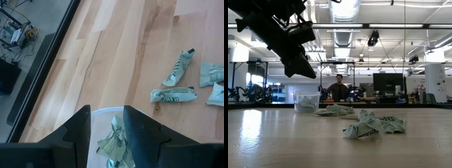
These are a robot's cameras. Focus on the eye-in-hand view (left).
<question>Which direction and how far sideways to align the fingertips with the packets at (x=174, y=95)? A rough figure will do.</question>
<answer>3 in to the right, more or less.</answer>
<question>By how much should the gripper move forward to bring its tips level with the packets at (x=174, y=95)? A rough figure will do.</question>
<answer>I'd say 3 in.</answer>
